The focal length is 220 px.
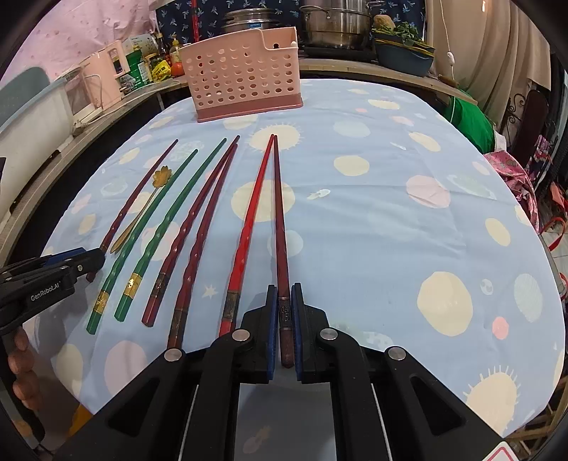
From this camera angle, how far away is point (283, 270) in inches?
5.39

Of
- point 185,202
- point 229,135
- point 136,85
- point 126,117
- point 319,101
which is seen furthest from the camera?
point 136,85

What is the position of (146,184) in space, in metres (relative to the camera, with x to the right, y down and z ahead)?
(-0.168, -0.064, 0.221)

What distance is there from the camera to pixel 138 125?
0.53 m

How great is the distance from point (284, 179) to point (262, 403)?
0.17 metres

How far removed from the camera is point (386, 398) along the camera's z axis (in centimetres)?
5.0

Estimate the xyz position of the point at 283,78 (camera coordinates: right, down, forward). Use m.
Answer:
(-0.003, -0.247, 0.274)

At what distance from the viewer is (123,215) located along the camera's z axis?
19.2 cm

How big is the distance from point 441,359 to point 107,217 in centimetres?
33.2

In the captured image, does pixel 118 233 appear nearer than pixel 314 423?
No

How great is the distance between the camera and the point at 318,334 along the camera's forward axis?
7.4 centimetres

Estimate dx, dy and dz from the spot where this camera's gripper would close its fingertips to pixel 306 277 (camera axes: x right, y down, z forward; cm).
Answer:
(1.2, -1.2, 0.5)

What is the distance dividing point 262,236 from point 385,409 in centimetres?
13.2

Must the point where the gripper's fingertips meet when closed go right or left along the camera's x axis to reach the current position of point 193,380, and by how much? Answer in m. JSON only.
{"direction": "left", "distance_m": 0.032}

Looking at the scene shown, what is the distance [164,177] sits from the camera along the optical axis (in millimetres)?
215

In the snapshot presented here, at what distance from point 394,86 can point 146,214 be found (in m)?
0.73

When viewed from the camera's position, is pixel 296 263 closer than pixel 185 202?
Yes

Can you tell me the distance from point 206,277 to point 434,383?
138 millimetres

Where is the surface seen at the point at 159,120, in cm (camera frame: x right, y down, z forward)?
(-29.0, -27.0, 39.0)

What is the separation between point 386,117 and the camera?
0.27 metres

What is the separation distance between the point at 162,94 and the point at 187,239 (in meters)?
0.73

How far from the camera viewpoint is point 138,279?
0.461 ft

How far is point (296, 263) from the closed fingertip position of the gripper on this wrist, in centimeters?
2.4

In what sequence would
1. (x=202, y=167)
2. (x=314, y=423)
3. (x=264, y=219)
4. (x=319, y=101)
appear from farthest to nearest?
1. (x=319, y=101)
2. (x=202, y=167)
3. (x=264, y=219)
4. (x=314, y=423)

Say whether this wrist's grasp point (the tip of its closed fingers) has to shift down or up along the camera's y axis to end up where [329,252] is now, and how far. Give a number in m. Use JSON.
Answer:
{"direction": "up", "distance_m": 0.027}

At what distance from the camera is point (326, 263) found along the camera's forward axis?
0.14m

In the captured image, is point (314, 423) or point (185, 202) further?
point (185, 202)
